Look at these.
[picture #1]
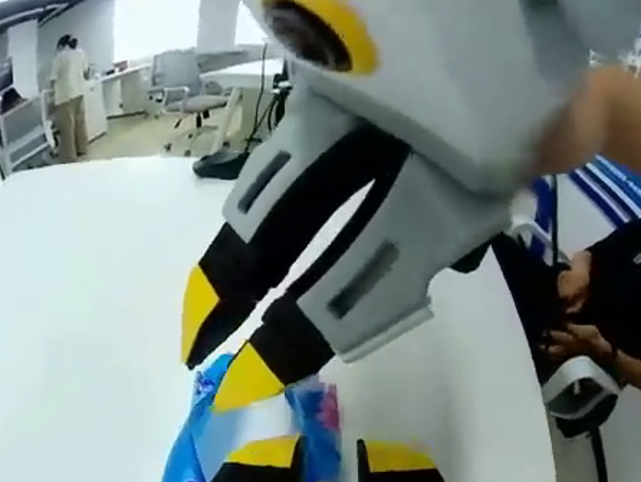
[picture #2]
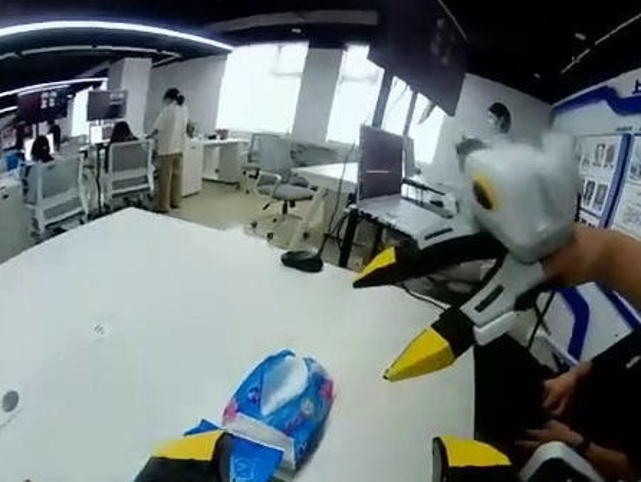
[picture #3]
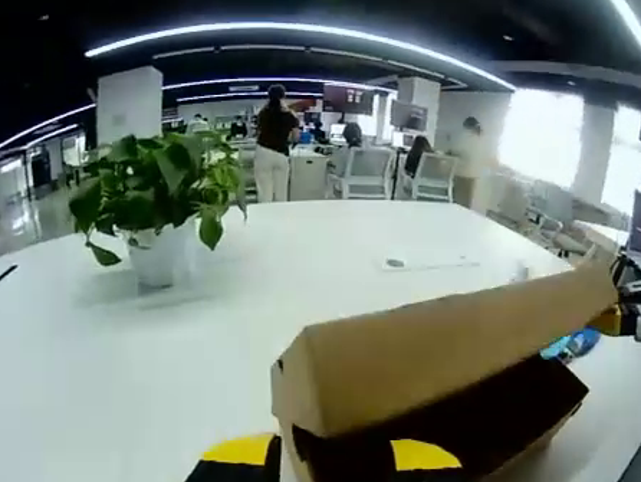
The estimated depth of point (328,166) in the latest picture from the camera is 318.8 cm.
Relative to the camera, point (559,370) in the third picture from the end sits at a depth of 43.7 cm.
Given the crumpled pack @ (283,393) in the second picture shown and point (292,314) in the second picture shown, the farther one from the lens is point (292,314) in the second picture shown.
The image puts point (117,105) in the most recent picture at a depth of 411.0 cm.
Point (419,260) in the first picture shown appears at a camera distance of 7.6 cm.
